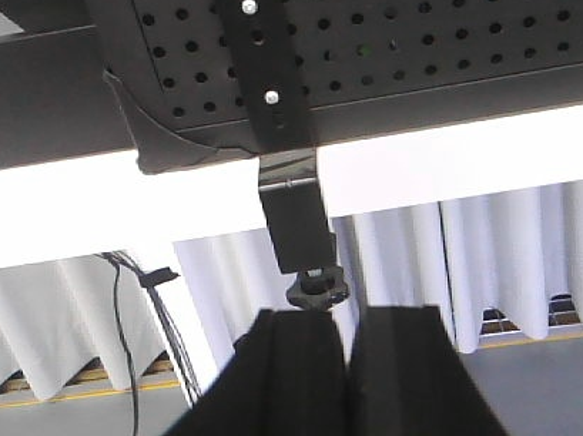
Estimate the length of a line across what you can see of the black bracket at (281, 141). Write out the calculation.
Physical size ≈ 2.9 cm
Edges: (260, 147), (314, 134)
Size in the image = √((314 − 260)² + (147 − 134)²) = 56 px
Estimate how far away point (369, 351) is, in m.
0.096
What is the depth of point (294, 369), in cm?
9.3
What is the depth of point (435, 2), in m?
0.326
